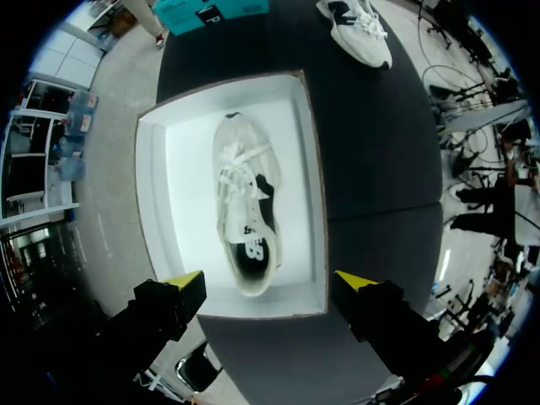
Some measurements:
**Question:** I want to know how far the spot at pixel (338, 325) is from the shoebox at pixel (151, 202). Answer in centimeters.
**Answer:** 50.6 centimeters.

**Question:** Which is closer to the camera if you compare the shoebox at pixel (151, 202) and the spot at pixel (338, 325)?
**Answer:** The shoebox at pixel (151, 202).

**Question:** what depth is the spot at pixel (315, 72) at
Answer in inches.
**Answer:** 11.3 inches.

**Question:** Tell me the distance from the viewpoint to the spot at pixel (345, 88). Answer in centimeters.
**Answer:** 28.7 centimeters.

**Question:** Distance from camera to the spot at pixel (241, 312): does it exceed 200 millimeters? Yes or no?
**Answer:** Yes.

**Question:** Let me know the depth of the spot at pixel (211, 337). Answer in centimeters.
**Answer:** 38.8 centimeters.

